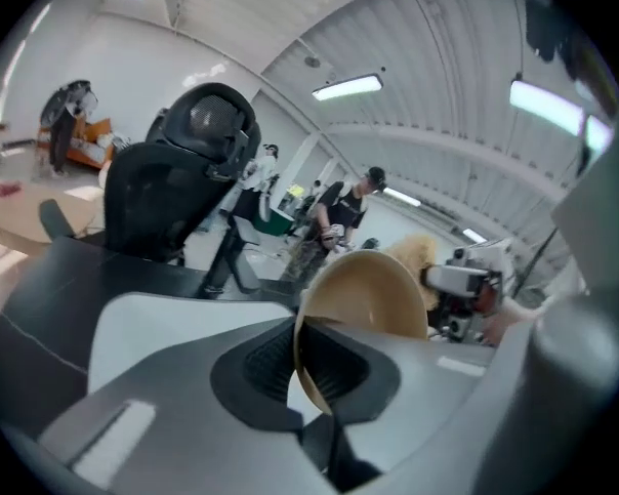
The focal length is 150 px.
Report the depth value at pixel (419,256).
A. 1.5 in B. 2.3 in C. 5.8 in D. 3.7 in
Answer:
C
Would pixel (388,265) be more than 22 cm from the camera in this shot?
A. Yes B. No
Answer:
B
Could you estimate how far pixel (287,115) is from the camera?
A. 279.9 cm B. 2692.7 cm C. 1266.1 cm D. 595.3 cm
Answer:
A
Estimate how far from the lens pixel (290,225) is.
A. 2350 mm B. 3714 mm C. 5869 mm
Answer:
B
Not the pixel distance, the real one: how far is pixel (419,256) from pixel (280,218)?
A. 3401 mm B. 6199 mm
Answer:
A
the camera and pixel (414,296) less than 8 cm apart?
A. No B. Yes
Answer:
A
